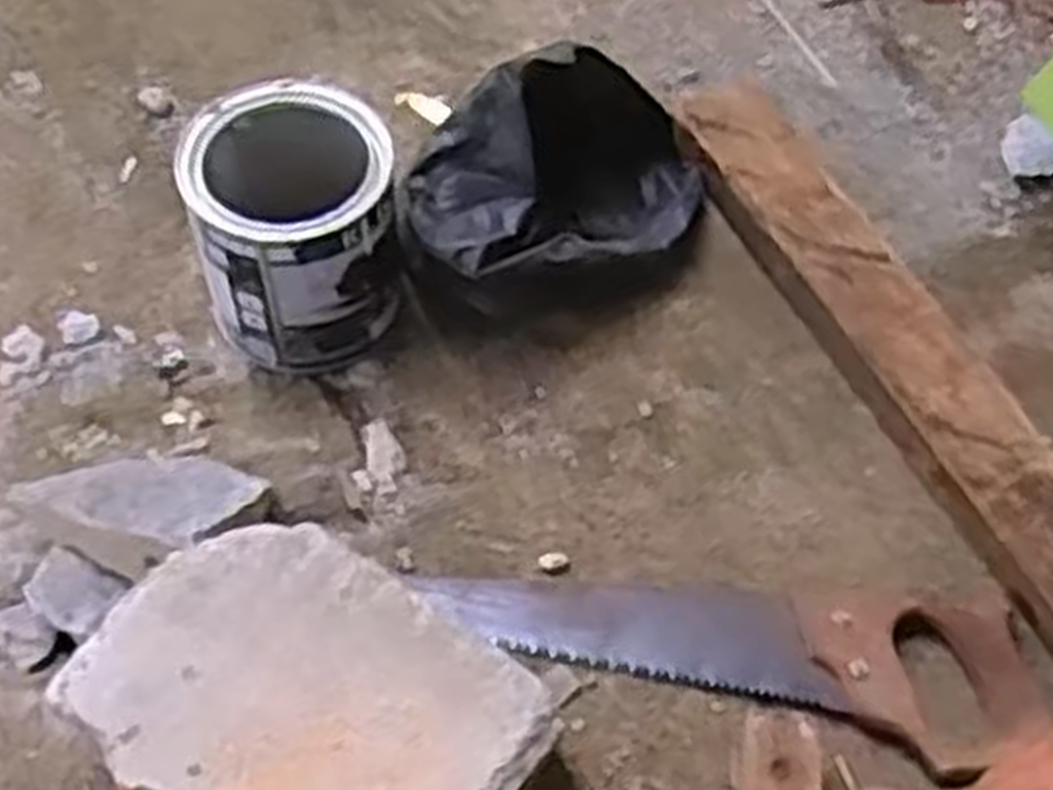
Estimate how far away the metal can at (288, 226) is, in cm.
78.0
